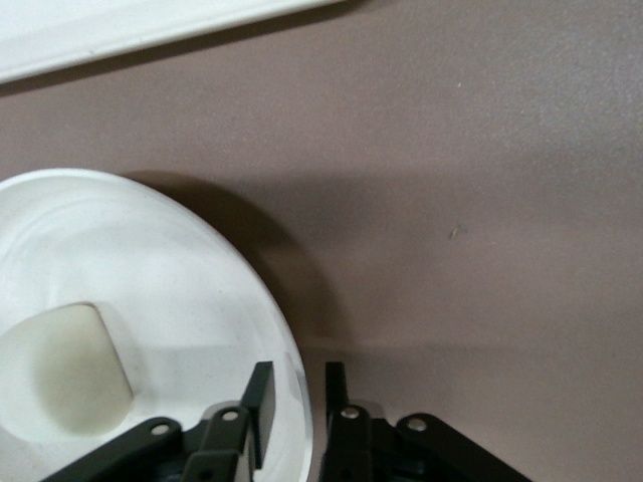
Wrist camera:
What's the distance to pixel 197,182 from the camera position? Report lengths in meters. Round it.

Close to 0.16 m.

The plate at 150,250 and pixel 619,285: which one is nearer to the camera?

pixel 619,285

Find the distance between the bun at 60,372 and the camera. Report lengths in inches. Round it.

I'd say 6 in.

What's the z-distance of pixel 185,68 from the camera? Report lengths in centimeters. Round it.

Roughly 15 cm.

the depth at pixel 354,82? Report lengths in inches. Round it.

It's 6 in away.

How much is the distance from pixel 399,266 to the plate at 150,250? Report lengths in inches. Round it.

roughly 4 in

